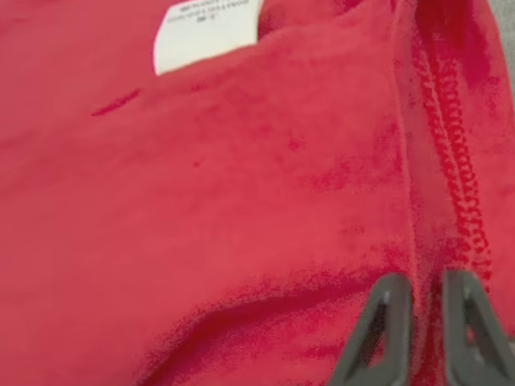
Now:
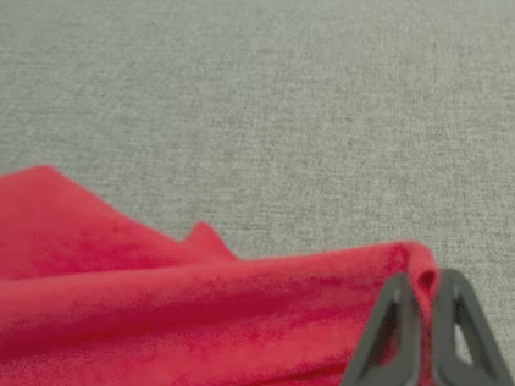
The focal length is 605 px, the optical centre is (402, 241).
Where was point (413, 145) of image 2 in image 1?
out of view
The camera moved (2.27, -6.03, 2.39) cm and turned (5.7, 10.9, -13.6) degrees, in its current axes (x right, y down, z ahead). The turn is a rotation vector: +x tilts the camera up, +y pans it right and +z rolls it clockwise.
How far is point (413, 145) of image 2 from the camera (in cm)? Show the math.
Same point in image 1: out of view, so can't triangulate
Estimated depth ≈ 20.1 cm
